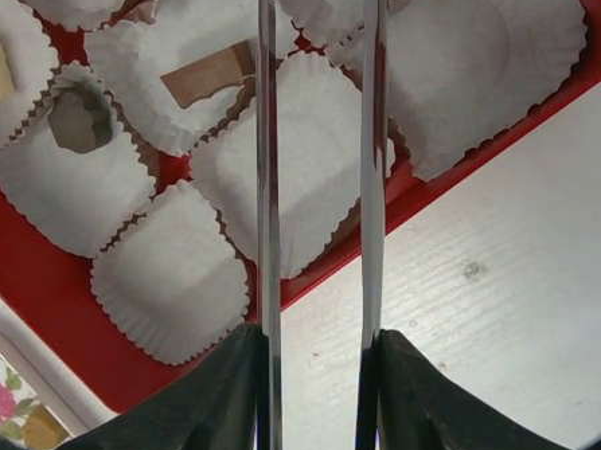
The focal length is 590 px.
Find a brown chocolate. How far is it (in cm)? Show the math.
Pixel: (219, 70)
Edges: (170, 93), (252, 58)
Apparent size = sqrt((252 - 170)^2 + (93 - 58)^2) = 89 px
Physical size ≈ 3.7 cm
Distance = focal length * physical size / apparent size = 590 * 3.7 / 89 = 24.5 cm
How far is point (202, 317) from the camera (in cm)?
30.1
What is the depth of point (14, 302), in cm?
25.1
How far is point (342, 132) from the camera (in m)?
0.251
